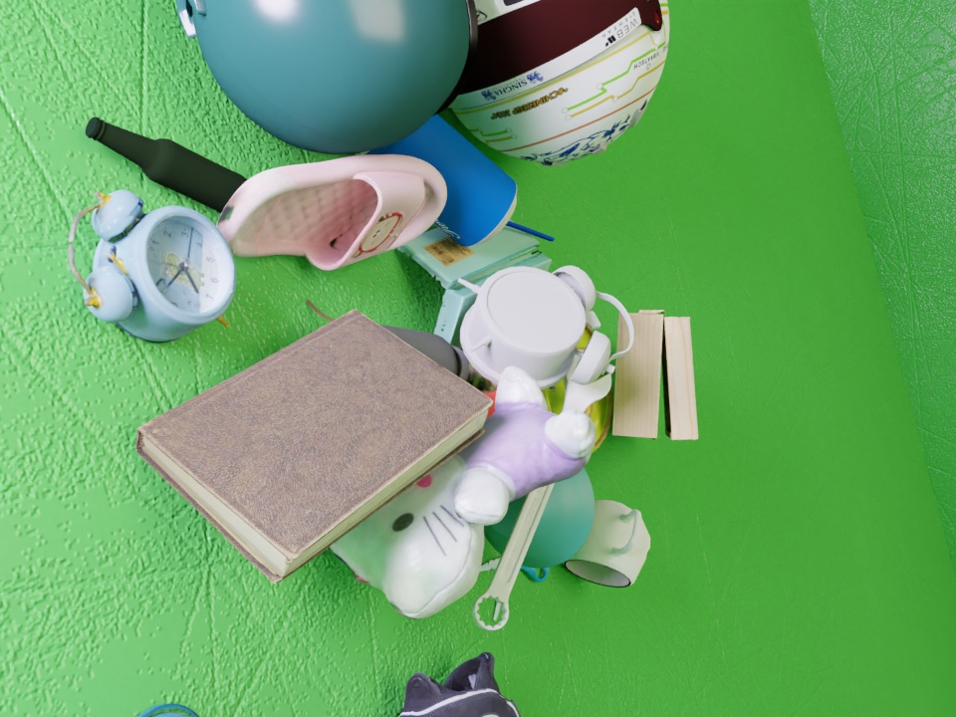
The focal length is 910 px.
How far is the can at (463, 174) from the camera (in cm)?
84.5
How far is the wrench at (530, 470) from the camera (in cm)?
78.9
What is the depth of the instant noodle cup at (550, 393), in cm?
90.7
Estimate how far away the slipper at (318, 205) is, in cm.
72.6
